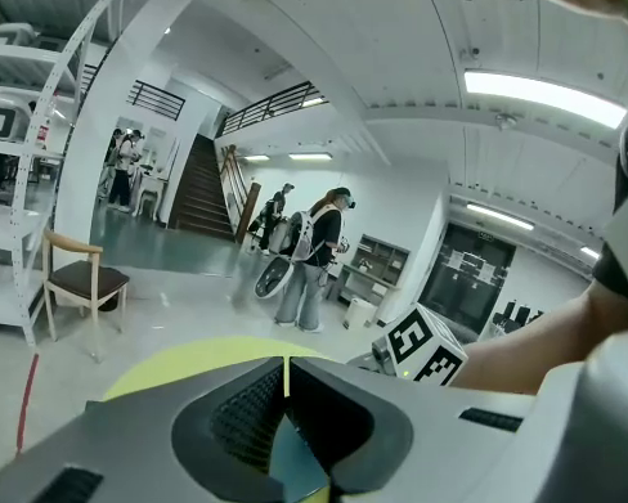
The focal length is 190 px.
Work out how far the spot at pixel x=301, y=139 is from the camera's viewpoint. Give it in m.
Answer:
3.868 m
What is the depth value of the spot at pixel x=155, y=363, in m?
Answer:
0.244 m
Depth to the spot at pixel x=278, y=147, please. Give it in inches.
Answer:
184.5 in
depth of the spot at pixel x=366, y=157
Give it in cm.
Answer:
370.1 cm
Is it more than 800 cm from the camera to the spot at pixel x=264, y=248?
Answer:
no
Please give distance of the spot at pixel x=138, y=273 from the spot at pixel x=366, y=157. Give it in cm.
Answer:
407.6 cm
